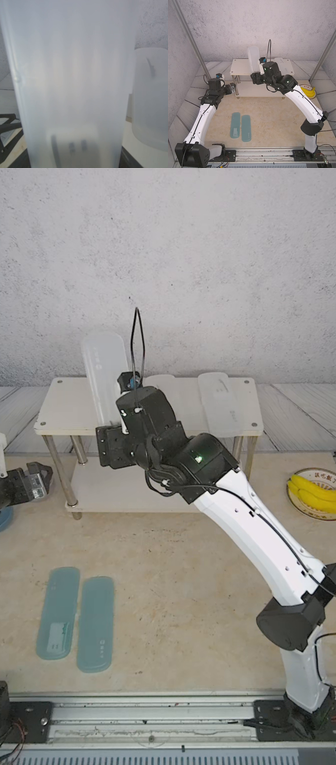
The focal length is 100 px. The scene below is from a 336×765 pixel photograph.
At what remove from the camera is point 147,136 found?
0.147 meters

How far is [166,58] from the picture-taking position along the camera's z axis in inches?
9.82

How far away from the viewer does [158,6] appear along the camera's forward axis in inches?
12.32

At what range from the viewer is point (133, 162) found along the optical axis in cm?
6.8

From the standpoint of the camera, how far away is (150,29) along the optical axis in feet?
1.169

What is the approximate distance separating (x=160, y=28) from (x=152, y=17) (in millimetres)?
42

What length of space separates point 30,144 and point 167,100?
220mm

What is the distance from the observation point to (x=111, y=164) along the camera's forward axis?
6.9 centimetres

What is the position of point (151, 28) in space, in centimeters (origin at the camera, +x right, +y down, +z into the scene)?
(21.9, -16.9, 35.4)

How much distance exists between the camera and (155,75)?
0.731 ft

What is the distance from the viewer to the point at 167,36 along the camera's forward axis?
1.155ft

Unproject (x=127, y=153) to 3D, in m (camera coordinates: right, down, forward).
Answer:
(0.033, 0.050, 0.077)

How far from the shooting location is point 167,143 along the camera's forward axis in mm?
138

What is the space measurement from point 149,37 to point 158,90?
25.2cm

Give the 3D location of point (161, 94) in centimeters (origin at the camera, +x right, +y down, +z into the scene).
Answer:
(14.1, 1.8, 19.3)
